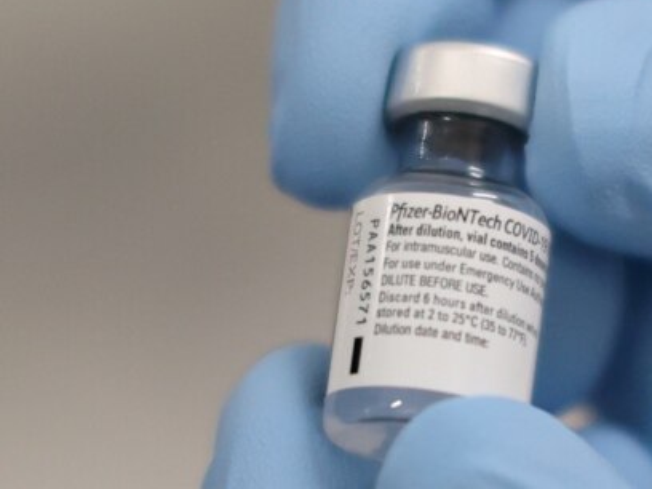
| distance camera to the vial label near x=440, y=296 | 15.1 centimeters |
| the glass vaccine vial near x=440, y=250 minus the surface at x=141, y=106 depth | -7.0 centimeters |
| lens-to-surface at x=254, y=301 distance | 22.4 centimeters |
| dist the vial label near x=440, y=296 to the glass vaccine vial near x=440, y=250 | 0.4 centimeters |
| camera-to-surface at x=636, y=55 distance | 15.9 centimeters |
